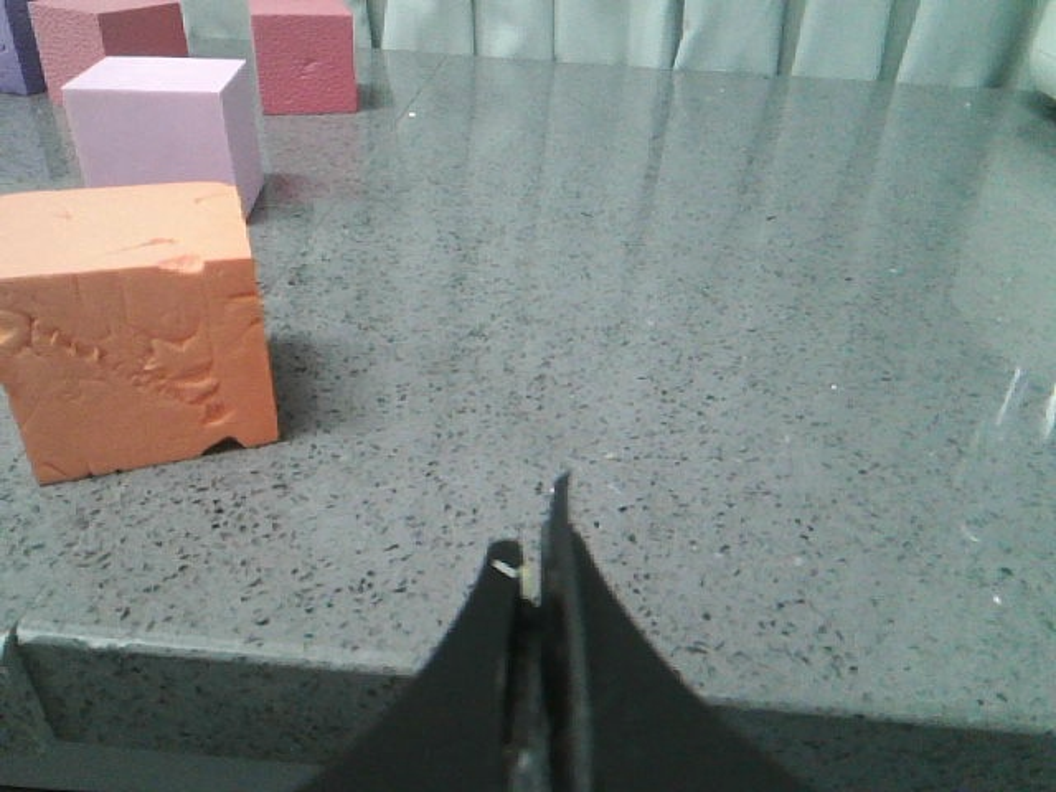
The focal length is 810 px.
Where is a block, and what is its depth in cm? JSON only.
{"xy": [134, 347], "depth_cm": 20.7}
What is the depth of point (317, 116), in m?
0.528
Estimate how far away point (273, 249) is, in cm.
35.2
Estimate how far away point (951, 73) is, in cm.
69.6
